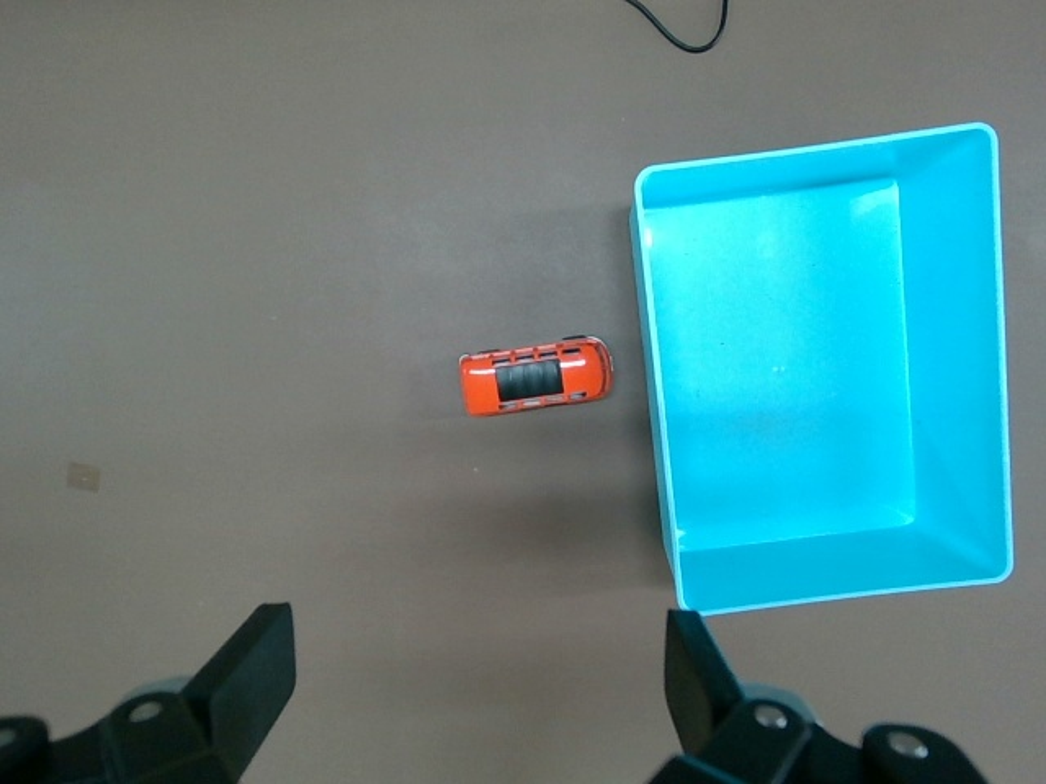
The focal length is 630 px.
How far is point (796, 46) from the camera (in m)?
0.503
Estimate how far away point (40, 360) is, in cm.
54.8
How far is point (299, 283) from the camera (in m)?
0.535
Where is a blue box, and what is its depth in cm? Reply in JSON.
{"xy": [819, 281], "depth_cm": 52.4}
